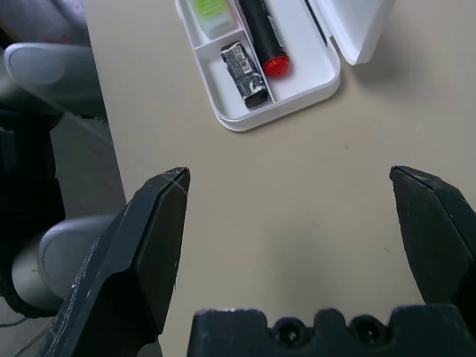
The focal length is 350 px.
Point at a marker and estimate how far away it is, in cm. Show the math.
Pixel: (267, 44)
Endpoints: (243, 14), (266, 5)
Apparent size = √((266 - 243)² + (14 - 5)²) = 25 px
Physical size ≈ 1.6 cm
Distance from the camera = focal length · physical size / apparent size = 350 · 1.6 / 25 = 22.4 cm
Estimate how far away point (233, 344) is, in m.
0.06
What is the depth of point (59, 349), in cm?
6.1
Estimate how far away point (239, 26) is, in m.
0.25
